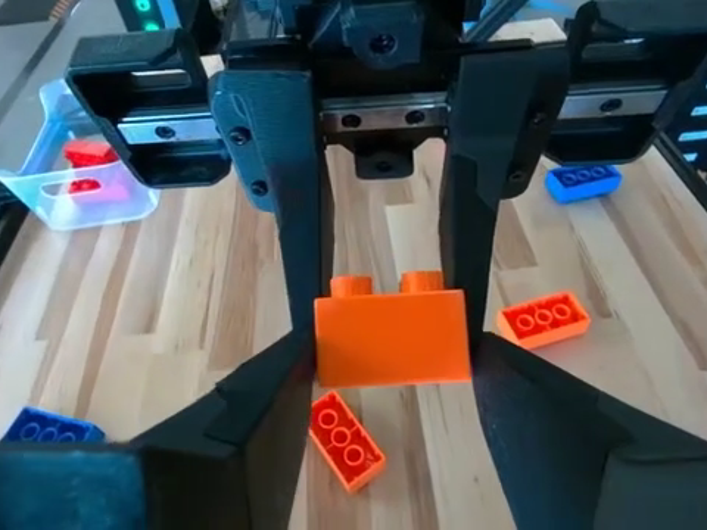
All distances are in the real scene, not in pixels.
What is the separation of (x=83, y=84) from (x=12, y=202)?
50.1cm

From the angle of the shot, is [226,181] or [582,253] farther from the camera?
[226,181]

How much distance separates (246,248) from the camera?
1.600 feet

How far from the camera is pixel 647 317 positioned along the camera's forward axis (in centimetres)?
39.9

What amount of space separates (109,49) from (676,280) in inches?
18.23

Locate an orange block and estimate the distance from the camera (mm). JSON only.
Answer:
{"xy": [391, 334], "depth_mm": 106}

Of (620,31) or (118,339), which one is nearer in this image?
(620,31)

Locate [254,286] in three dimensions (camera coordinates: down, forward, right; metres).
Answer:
(0.020, 0.455, -0.094)

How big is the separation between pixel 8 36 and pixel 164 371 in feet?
12.02

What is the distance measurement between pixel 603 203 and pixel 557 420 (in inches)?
19.03

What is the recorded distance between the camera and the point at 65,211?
505mm

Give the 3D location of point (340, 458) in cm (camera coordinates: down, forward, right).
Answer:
(13.4, 32.8, -0.9)

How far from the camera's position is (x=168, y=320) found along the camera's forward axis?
1.432ft

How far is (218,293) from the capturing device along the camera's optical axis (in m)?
0.45

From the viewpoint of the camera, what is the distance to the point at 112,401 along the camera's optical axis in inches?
15.25

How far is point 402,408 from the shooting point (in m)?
0.36

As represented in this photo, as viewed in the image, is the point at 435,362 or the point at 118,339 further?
the point at 118,339

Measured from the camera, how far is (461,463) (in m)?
0.34
